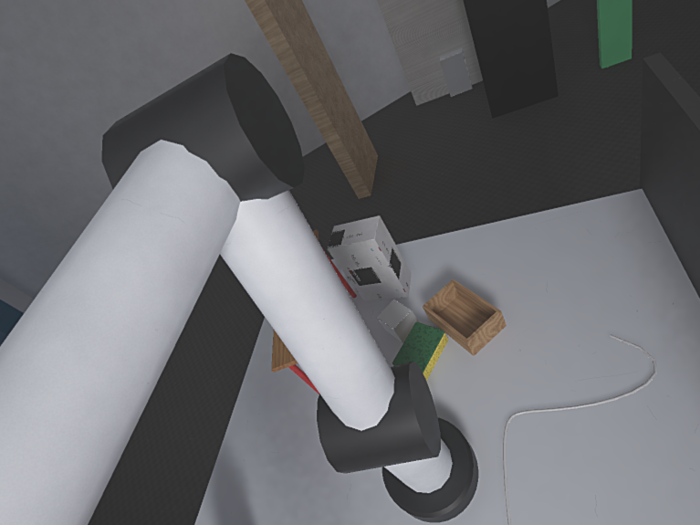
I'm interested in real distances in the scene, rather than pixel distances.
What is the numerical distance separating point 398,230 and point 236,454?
1503 millimetres

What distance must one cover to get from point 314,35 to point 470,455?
7.019ft

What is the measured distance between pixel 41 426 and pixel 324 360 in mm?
208

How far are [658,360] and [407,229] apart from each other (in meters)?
1.54

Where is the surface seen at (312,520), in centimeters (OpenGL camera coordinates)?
(-5.4, -37.2, -57.5)

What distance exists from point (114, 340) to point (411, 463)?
1.158 ft

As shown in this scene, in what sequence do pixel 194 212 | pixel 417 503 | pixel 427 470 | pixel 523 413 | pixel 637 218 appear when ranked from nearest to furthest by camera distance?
1. pixel 194 212
2. pixel 427 470
3. pixel 417 503
4. pixel 523 413
5. pixel 637 218

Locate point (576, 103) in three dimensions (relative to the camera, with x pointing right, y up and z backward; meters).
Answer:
(1.164, 0.818, -2.076)

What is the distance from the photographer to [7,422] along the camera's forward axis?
16.3 centimetres

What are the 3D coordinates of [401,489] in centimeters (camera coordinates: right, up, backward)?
(6.6, -29.3, -51.6)

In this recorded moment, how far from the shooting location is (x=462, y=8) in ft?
7.76

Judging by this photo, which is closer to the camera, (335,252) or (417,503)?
(417,503)

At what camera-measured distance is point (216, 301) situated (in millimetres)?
2371

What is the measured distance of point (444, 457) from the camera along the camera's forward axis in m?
0.49

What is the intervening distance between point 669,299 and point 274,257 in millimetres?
562

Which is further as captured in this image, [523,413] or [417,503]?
[523,413]

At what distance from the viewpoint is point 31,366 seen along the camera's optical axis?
17.4cm

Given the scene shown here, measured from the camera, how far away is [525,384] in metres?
0.57

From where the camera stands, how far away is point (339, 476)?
60.0 centimetres

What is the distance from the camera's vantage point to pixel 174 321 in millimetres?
221

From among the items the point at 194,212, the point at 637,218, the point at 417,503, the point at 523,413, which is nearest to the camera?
the point at 194,212

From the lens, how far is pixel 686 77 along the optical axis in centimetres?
184.7
